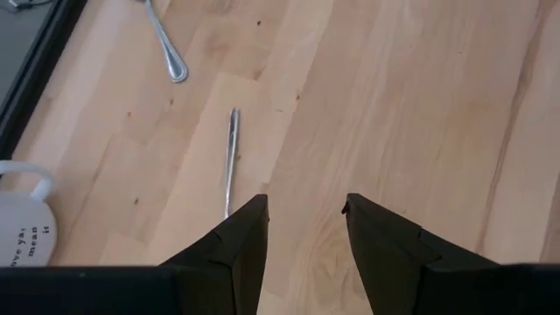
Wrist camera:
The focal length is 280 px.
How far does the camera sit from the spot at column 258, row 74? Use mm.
298 mm.

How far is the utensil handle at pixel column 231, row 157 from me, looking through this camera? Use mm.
285 mm.

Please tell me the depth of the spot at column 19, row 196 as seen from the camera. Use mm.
275 mm.

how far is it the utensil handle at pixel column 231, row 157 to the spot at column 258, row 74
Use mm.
91 mm.

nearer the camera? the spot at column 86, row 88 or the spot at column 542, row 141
The spot at column 542, row 141.

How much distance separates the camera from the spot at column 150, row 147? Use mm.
302 mm.

